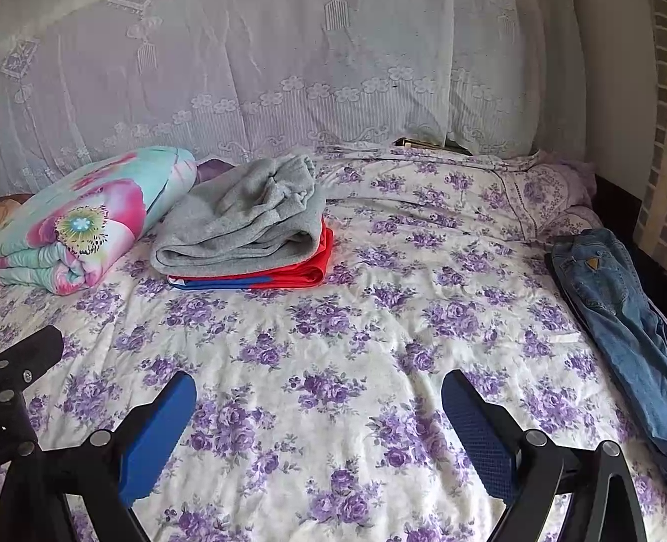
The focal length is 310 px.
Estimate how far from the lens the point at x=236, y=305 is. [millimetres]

About 356 mm

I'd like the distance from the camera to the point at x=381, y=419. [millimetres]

About 237 mm

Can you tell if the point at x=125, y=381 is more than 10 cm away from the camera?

Yes

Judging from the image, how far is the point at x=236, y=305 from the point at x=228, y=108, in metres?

About 0.507 m

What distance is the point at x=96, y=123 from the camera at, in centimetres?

About 56.3 cm

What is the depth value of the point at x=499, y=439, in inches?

About 2.6 in

